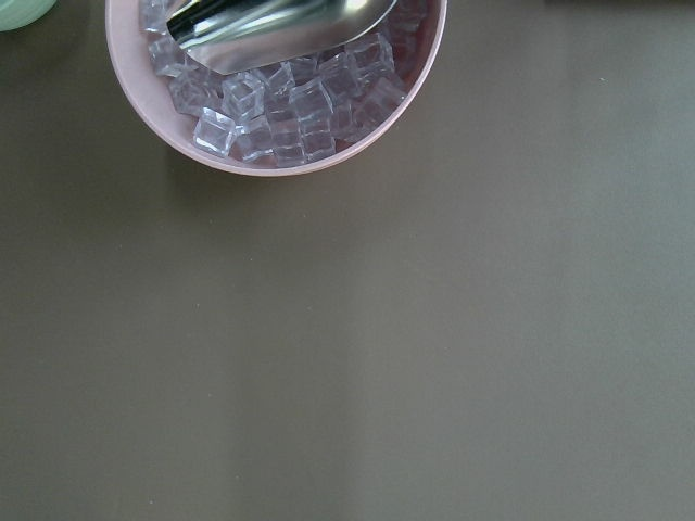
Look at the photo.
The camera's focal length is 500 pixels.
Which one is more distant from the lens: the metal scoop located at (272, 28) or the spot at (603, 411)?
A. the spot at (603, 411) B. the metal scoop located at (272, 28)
A
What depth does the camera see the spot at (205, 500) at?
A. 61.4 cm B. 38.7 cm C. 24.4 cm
B
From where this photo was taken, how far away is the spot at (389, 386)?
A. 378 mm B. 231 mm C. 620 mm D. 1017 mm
A
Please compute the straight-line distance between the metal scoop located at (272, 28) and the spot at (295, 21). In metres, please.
0.017 m
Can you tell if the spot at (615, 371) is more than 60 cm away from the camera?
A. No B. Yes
A
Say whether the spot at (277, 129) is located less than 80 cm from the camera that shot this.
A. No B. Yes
B
